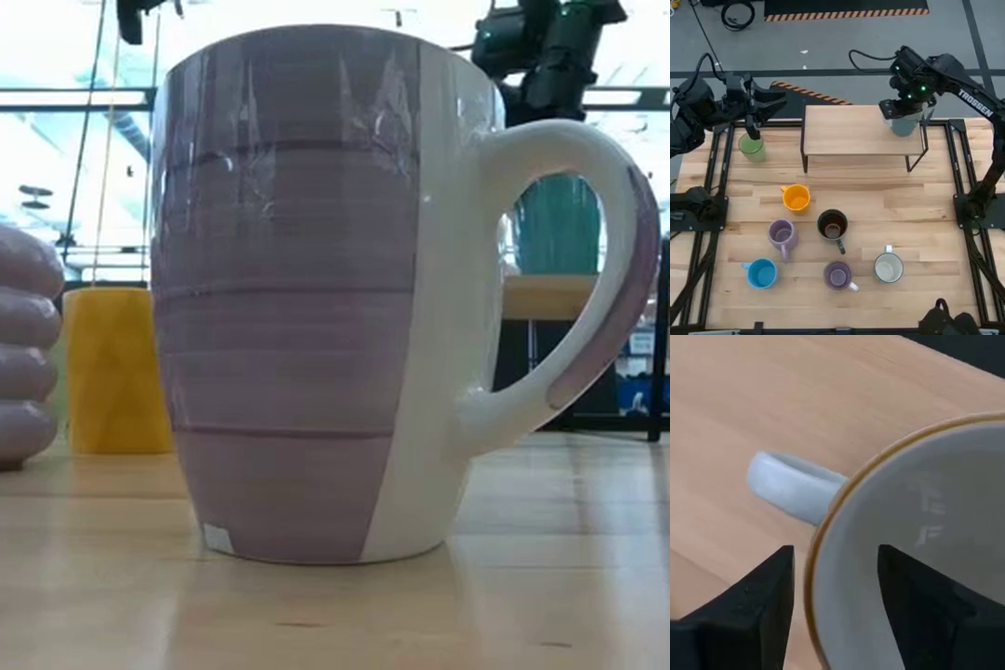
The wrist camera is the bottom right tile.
Query: What's the approach-axis offset to the pale mug at (962, 521) from the fingertips? Roughly is fine.
Result: around 1 inch
Query: Compute the lateral displacement of the pale mug at (962, 521) from the center of the fingertips. Roughly is fine.
Result: 2 inches right
